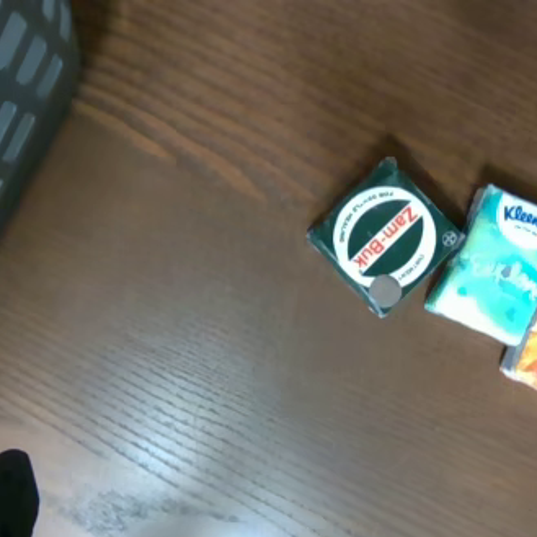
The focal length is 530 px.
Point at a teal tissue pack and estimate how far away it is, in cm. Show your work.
Pixel: (493, 286)
Edge pixels: (473, 326), (528, 202)
Apparent size = √((528 − 473)² + (326 − 202)²) = 136 px
Actual size ≈ 7.2 cm
Distance from the camera = focal length × actual size / apparent size = 530 × 7.2 / 136 = 28.1 cm
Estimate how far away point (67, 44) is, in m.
0.26
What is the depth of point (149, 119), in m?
0.31
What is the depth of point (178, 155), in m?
0.31
